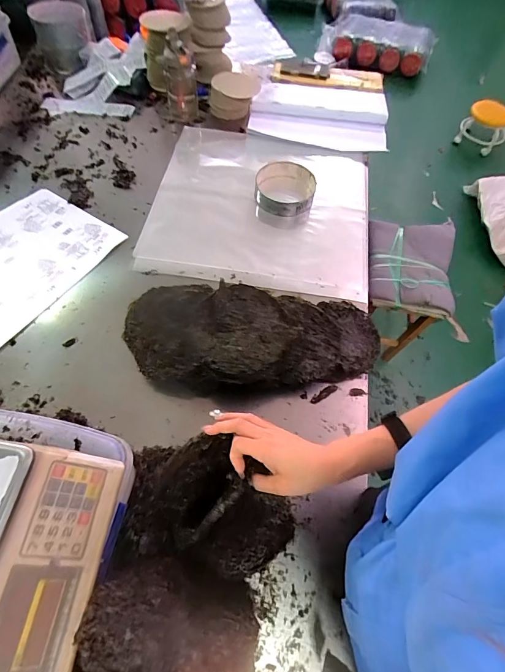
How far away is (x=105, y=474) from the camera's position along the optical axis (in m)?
0.50

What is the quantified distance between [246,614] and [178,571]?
11.0 centimetres

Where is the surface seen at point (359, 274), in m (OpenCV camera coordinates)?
(0.288, -0.166, 0.965)

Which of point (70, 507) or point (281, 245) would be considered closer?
point (70, 507)

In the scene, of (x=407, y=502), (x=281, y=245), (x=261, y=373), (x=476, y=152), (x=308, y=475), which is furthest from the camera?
(x=476, y=152)

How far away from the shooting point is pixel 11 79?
139.2cm

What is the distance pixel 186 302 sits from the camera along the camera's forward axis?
0.80m

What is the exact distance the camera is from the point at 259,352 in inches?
27.75

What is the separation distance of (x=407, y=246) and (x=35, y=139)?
4.384ft

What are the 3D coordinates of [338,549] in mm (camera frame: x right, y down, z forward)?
(156, 386, 647)

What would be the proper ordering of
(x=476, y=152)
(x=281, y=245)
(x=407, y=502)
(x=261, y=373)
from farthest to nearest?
(x=476, y=152), (x=281, y=245), (x=261, y=373), (x=407, y=502)

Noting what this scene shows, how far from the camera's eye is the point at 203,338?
0.72 m

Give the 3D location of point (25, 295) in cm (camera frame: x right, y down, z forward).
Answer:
(-56.3, -9.9, 88.6)

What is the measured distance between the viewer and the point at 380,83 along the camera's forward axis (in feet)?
4.16

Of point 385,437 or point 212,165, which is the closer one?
point 385,437

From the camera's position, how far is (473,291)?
169.2 centimetres

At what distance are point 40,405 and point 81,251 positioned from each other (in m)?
0.44

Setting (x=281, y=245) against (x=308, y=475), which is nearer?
(x=308, y=475)

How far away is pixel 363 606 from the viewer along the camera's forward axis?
38.1cm

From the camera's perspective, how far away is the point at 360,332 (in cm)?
84.7

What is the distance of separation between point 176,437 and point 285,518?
0.26 m

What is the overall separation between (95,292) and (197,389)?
379mm

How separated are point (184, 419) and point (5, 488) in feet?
1.20
